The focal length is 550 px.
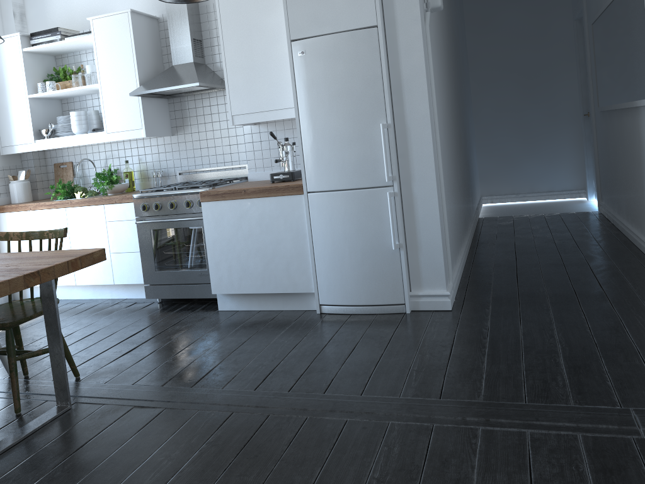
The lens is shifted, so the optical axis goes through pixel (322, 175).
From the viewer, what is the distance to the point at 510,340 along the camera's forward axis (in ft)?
9.51

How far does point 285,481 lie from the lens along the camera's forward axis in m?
1.89

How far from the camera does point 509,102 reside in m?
7.81

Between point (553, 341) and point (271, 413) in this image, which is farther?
point (553, 341)

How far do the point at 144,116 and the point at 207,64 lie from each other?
69 centimetres

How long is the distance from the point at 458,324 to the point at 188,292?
207cm

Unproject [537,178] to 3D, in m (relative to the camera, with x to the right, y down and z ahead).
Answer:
(3.02, 0.03, 7.78)

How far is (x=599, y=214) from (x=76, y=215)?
542 centimetres

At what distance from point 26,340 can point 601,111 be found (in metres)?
5.68

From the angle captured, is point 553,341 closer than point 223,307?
Yes

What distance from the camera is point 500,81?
7821 mm

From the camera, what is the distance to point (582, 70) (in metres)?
7.15

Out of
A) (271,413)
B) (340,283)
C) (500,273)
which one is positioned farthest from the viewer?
(500,273)

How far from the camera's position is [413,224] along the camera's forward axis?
353 centimetres

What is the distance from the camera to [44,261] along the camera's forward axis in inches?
104

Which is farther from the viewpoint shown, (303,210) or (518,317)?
(303,210)

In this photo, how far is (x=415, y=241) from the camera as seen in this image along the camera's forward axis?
3531 mm

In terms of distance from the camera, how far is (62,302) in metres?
4.78

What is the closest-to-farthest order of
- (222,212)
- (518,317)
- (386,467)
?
(386,467) → (518,317) → (222,212)

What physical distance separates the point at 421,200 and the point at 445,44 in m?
1.90

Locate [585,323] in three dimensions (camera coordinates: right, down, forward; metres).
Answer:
(1.43, 0.80, 3.02)

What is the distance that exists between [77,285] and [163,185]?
114 centimetres

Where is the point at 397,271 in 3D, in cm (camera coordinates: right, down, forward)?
(48, 61, 351)
